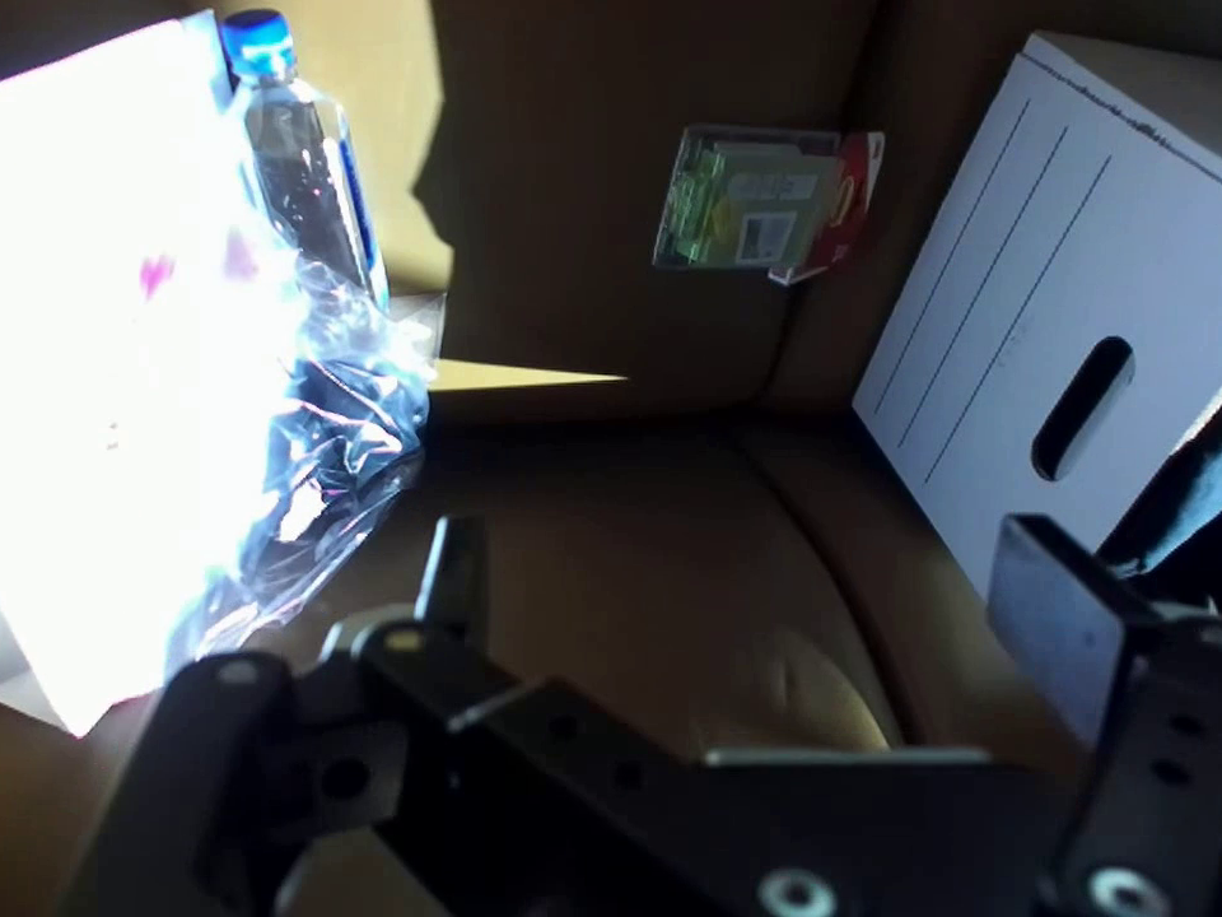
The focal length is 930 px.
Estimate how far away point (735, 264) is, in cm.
62.2
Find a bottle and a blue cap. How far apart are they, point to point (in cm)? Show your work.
Bottle: at (303, 189), depth ≈ 45.5 cm
Blue cap: at (257, 40), depth ≈ 43.1 cm
Gap in the image plane ≈ 6.3 cm
Depth gap = 45.5 - 43.1 = 2.4 cm
Distance = sqrt(gap in the image plane^2 + depth gap^2) = sqrt(6.3^2 + 2.4^2) = 6.7 cm
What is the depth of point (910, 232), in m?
0.681
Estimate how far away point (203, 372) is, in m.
0.445
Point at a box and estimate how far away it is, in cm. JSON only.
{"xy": [1162, 205], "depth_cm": 50.1}
